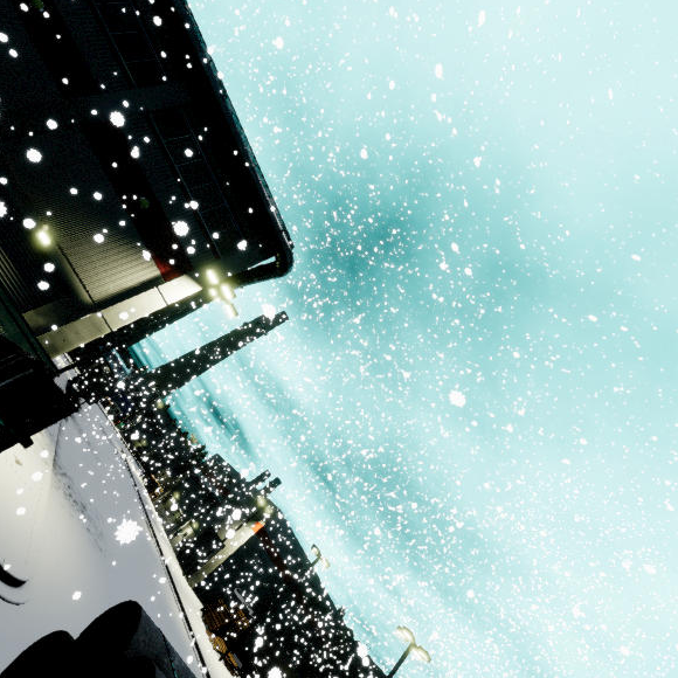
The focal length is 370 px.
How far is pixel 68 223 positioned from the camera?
593 inches

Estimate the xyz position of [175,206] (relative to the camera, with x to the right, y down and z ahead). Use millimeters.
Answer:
(-7752, -6290, 17427)

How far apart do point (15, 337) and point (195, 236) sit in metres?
15.7

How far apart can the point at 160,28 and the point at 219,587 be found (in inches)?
1786

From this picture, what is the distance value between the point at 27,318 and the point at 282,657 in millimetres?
36498

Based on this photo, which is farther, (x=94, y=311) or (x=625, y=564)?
(x=94, y=311)

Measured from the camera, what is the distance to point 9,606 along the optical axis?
8.49m

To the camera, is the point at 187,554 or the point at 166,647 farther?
the point at 187,554

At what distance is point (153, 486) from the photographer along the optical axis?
5631cm

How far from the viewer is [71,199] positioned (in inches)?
595

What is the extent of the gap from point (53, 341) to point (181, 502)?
147ft

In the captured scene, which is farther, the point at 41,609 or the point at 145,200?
the point at 145,200

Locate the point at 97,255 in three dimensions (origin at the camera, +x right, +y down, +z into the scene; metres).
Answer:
(-10.32, -3.58, 15.68)

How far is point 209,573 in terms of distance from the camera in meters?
37.7

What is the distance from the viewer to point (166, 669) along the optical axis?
4.07 meters

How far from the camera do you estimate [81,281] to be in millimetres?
15165

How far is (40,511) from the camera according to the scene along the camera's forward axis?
41.1 ft

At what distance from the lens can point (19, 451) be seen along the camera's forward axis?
14.2 metres

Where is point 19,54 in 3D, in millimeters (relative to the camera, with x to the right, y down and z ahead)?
(-12357, -10984, 14003)

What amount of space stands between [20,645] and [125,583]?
11871mm

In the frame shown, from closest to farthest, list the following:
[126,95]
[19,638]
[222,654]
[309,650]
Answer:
[19,638], [126,95], [222,654], [309,650]

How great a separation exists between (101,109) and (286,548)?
4357cm

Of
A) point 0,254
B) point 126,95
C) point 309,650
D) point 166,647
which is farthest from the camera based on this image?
point 309,650
